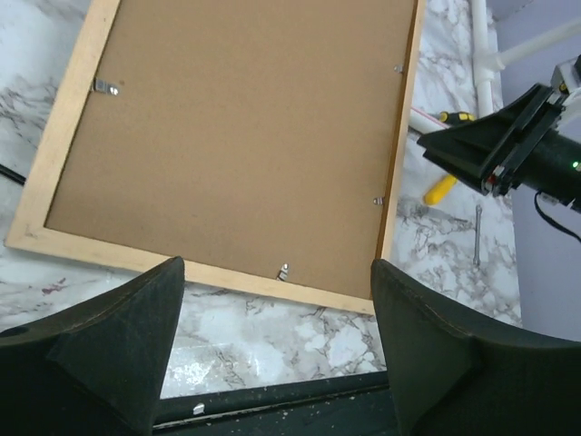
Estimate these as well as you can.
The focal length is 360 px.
Q1. From the wrist camera view, how far is the small metal clip located at (102, 86) from the fingertips in cm? Just the number.
A1. 18.4

